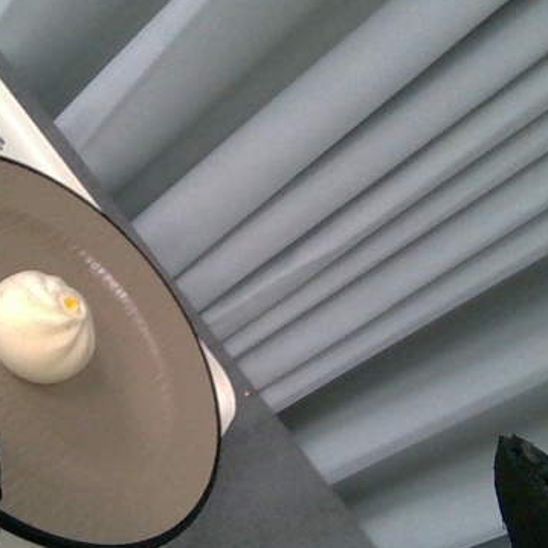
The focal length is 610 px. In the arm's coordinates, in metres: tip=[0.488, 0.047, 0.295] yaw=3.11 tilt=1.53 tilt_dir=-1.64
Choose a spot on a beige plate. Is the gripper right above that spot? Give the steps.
Beige plate: at (110, 448)
Going straight down, the gripper lands: below the picture
Offset right in the picture ≈ 0.071 m
Offset up in the picture ≈ 0.145 m
Picture right, in the arm's axes = (cos(yaw), sin(yaw)) = (cos(3.11), sin(3.11)) = (-1.000, 0.032)
Picture up, in the arm's axes = (-sin(yaw), cos(yaw)) = (-0.032, -1.000)
Move = offset right * picture right + offset up * picture up = 0.071 * (-1.000, 0.032) + 0.145 * (-0.032, -1.000) = (-0.076, -0.143) m
Goal = tip + move = (0.488, 0.047) + (-0.076, -0.143) = (0.412, -0.096) m
Length of the move = sqrt((-0.076)^2 + (-0.143)^2) = 0.162 m
Lined up (within 0.02 m)? 0.162 >= 0.02, so no
